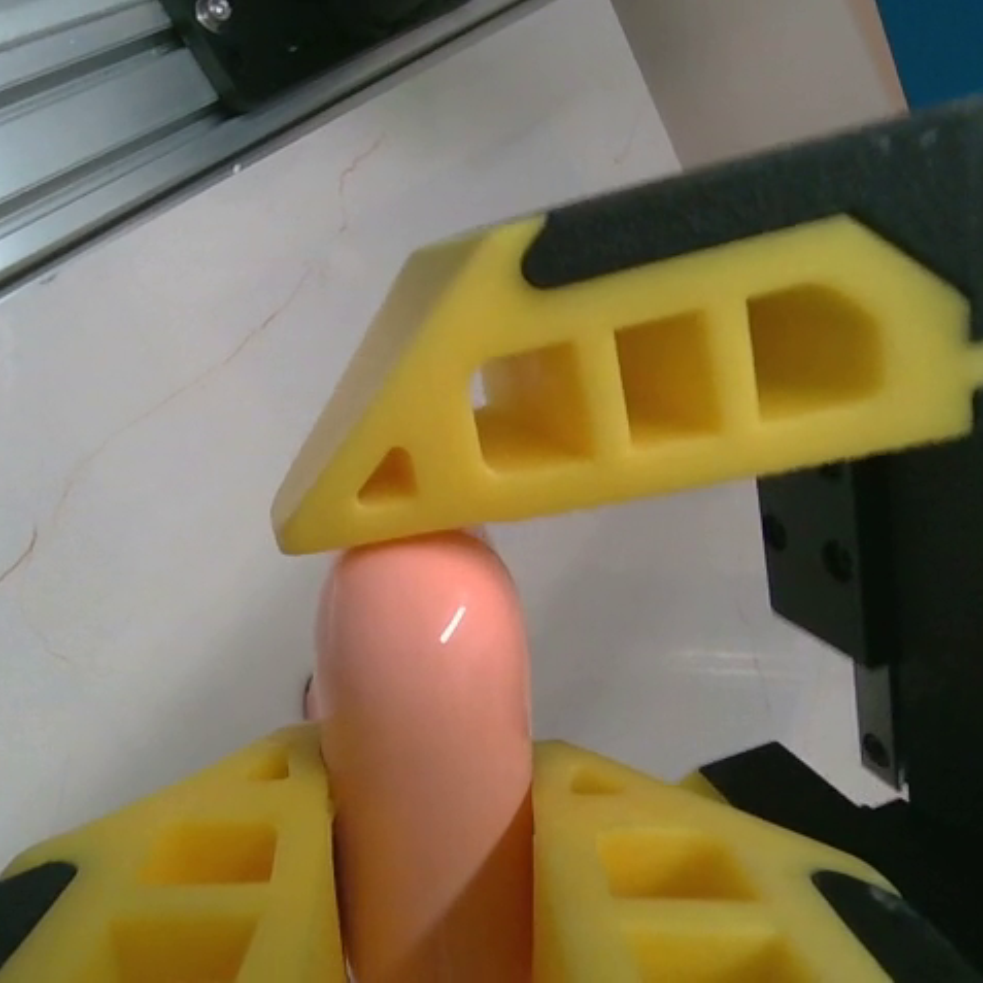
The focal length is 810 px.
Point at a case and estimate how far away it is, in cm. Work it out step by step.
Position in the image: (417, 674)
Edge pixels: (326, 757), (530, 757)
Span in the image = 530 − 326 = 204 px
Physical span ≈ 1.9 cm
Distance from the camera = focal length × physical span / span in the image = 810 × 1.9 / 204 = 7.5 cm
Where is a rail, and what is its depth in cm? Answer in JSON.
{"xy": [21, 139], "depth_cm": 26.3}
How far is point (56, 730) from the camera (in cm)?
25.0
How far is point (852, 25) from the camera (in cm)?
52.9
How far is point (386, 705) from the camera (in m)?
0.07
